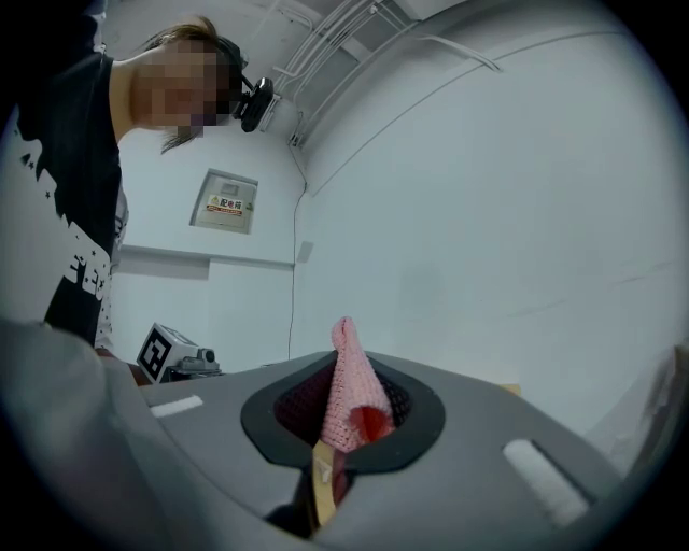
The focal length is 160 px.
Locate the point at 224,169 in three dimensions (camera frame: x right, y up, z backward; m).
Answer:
(-1.061, 0.894, -1.084)

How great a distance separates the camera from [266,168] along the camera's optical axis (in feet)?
4.441

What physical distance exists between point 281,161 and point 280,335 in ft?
5.620

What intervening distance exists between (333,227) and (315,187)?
0.577 m

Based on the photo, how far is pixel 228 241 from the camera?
40.99 inches

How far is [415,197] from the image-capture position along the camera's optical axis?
687 mm

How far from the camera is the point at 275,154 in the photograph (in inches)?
57.04

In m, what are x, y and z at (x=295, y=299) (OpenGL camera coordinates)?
(-0.429, -0.239, -1.338)

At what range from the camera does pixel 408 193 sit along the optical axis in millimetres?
715

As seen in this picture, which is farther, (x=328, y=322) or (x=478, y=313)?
(x=328, y=322)

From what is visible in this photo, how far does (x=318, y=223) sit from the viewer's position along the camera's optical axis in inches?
51.96

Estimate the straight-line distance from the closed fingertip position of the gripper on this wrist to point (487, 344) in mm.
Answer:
606

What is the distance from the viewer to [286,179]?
4.853 feet

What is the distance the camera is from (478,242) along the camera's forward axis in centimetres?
47.8

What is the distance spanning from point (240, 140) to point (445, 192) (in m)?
1.895

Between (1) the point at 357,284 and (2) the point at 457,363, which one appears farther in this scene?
(1) the point at 357,284

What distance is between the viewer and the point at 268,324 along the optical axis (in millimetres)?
1153

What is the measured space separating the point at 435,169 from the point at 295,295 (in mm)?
1296

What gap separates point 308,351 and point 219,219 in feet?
4.225

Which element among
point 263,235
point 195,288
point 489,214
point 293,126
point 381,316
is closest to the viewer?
point 489,214

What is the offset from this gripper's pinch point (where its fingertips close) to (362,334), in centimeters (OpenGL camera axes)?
(9.6, -29.1, -75.0)

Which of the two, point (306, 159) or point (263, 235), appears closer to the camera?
point (263, 235)

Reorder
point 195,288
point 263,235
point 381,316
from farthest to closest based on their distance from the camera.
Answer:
point 263,235
point 195,288
point 381,316

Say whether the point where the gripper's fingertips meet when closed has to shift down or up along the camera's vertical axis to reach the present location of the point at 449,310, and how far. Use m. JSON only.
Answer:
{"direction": "down", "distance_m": 0.092}

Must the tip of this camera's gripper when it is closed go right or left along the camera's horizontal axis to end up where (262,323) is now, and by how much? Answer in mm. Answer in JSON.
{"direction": "left", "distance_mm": 630}

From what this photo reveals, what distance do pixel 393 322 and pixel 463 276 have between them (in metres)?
0.366

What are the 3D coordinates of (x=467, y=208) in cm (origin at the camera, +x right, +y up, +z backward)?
(46.0, 24.0, -50.7)
